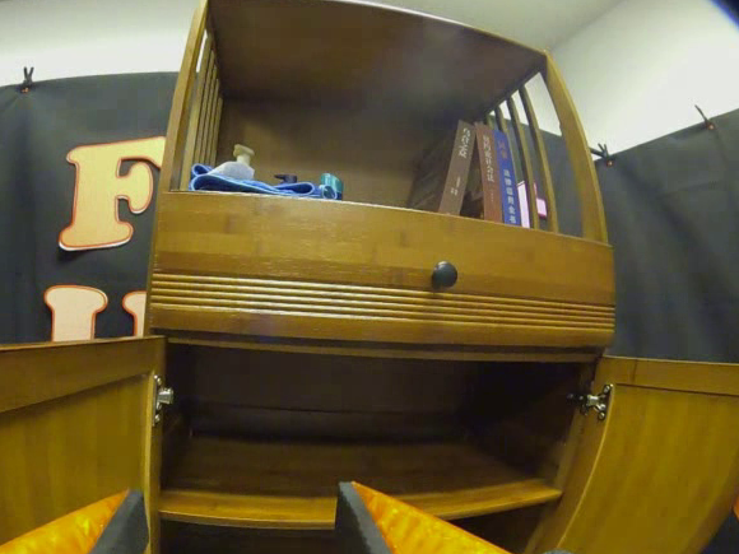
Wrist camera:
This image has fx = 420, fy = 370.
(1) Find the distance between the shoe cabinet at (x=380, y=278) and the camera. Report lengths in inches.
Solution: 16 inches
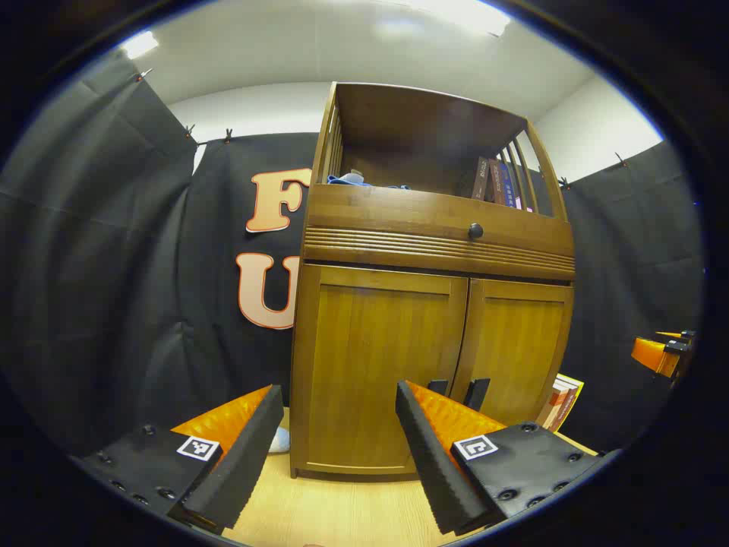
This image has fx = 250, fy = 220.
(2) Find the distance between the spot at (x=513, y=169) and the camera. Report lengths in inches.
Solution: 24 inches
